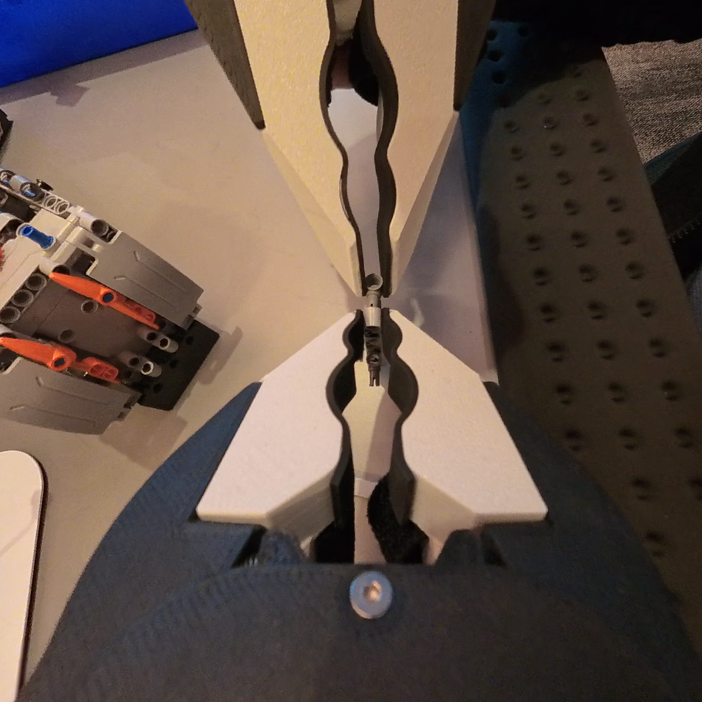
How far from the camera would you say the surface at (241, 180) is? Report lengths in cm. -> 27.7 centimeters.
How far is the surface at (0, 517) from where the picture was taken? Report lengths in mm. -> The depth is 226 millimeters.
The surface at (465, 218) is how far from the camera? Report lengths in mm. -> Approximately 228 millimeters.
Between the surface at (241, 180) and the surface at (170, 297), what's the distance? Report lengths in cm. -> Somewhere around 13.8 centimeters.
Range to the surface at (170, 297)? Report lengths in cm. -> Looks like 18.7 centimeters.
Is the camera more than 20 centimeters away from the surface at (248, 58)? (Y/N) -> N
